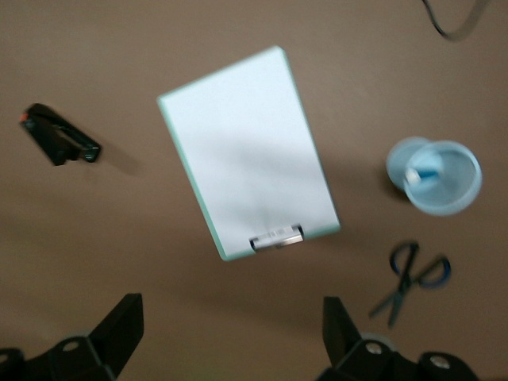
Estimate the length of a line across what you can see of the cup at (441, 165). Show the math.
Physical span ≈ 9.1 cm
Endpoints: (408, 198), (463, 145)
Apparent span = √((463 - 408)² + (198 - 145)²) = 76 px
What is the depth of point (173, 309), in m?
0.609
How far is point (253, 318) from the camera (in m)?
0.586
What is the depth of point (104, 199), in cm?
57.8
